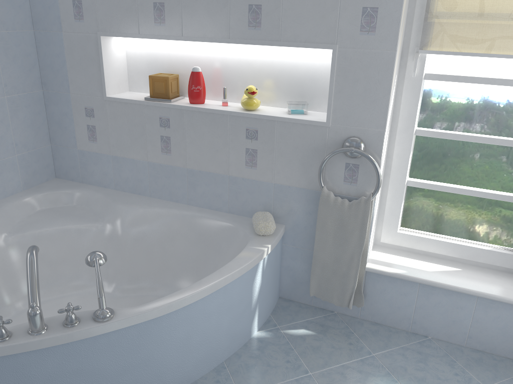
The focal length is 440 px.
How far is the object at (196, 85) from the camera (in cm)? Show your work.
Endpoints: (197, 66), (196, 103)
Physical span ≈ 19.5 cm
Span in the image = sqrt((197 - 196)^2 + (103 - 66)^2) = 37 px
Depth = focal length * physical span / span in the image = 440 * 19.5 / 37 = 231.9 cm
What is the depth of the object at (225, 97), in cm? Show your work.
Endpoints: (225, 86), (225, 106)
Physical span ≈ 10.1 cm
Span in the image = 106 - 86 = 20 px
Depth = focal length * physical span / span in the image = 440 * 10.1 / 20 = 222.2 cm
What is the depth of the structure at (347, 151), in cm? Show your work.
Endpoints: (318, 173), (380, 173)
Physical span ≈ 28.7 cm
Span in the image = 380 - 318 = 62 px
Depth = focal length * physical span / span in the image = 440 * 28.7 / 62 = 203.7 cm
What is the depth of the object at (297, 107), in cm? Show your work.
Endpoints: (287, 107), (308, 108)
Physical span ≈ 10.1 cm
Span in the image = sqrt((308 - 287)^2 + (108 - 107)^2) = 21 px
Depth = focal length * physical span / span in the image = 440 * 10.1 / 21 = 211.6 cm
